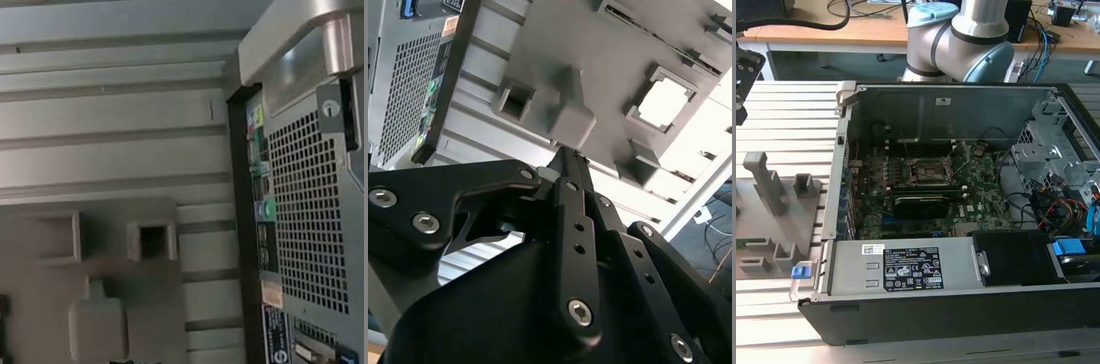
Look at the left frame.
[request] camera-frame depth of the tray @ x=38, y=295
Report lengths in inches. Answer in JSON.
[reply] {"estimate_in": 13.6}
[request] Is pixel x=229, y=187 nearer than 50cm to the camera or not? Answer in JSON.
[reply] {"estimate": true}
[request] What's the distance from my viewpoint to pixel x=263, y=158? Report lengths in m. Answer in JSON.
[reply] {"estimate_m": 0.350}
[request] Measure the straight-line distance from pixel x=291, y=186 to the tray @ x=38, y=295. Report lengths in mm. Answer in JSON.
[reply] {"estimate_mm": 204}
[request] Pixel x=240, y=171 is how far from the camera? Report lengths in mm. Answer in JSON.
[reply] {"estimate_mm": 372}
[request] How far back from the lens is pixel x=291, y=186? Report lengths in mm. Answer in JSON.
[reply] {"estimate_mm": 309}
